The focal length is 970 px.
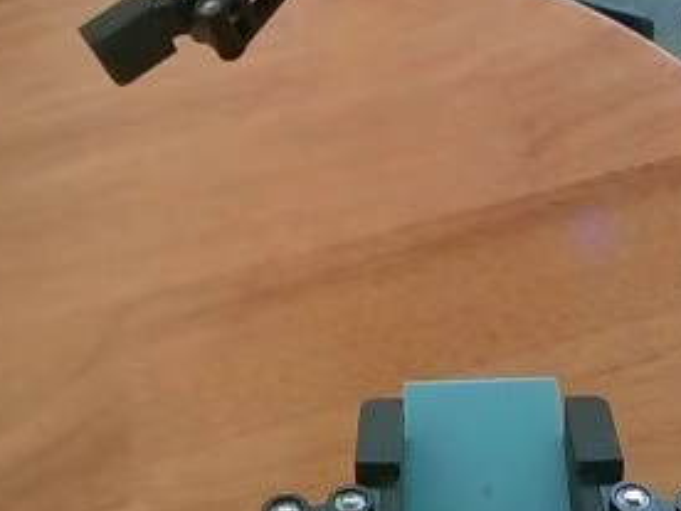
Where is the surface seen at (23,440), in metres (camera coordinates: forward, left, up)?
(0.314, 0.097, -0.057)

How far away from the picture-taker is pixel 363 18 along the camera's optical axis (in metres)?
0.41

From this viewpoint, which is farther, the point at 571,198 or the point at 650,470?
the point at 571,198

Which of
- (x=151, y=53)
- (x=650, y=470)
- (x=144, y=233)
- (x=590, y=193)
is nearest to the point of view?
(x=151, y=53)

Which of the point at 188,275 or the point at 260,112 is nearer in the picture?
the point at 188,275

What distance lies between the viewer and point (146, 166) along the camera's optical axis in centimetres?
38.0

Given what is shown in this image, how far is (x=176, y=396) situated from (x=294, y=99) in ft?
0.44

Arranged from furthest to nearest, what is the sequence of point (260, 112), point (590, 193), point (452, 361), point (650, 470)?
point (260, 112) → point (590, 193) → point (452, 361) → point (650, 470)

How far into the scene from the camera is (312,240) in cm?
34.2

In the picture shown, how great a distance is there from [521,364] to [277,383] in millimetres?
76

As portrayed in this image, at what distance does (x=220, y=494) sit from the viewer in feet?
0.95

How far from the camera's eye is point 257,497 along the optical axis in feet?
0.94

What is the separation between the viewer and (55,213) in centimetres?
37.3

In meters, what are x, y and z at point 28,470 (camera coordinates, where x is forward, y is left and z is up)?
(0.308, 0.094, -0.064)

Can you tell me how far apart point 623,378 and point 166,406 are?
14.1 cm

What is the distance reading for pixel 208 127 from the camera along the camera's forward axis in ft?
1.27

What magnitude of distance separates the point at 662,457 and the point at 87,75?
28.3 cm

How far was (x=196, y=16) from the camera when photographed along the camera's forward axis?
238 millimetres

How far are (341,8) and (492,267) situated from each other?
0.16m

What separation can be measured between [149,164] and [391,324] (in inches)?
4.92

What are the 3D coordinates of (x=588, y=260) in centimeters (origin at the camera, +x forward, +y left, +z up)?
(31.5, -8.2, -0.2)

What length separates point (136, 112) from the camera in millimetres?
400

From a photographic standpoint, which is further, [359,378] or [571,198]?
[571,198]
